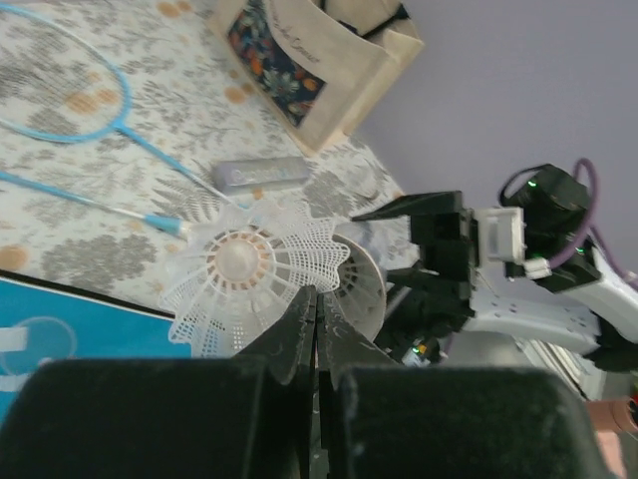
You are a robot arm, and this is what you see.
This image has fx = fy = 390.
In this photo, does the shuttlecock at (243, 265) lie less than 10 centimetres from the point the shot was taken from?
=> No
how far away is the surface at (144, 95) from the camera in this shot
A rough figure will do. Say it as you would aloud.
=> Sixty-two centimetres
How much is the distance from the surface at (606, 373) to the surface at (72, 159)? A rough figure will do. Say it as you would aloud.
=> One hundred thirty-one centimetres
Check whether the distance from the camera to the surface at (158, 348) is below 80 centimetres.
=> Yes
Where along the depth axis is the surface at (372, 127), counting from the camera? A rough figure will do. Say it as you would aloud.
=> Ninety-two centimetres
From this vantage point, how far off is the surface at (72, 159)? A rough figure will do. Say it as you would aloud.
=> Fifty-two centimetres
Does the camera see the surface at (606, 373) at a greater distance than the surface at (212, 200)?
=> Yes
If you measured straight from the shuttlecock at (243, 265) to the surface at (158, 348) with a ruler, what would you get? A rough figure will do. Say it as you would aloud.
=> Thirty-five centimetres
